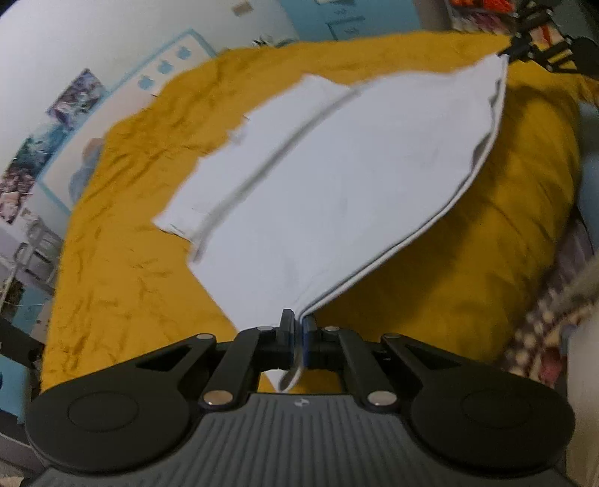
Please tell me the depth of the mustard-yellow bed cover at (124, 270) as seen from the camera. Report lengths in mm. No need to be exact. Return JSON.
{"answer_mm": 510}
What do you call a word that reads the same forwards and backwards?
A palindrome
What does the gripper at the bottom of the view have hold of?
The edge of a white cloth
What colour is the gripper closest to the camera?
It is mostly black.
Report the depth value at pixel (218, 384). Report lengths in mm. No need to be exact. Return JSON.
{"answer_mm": 66}
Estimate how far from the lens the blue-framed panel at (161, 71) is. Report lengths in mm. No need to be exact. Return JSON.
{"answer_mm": 1447}
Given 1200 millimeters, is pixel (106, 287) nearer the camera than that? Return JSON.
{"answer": true}
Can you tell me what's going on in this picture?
A black gripper holds the edge of a white cloth spread over a mustard-yellow bed cover, while another dark gripper holds the cloth at the far corner.
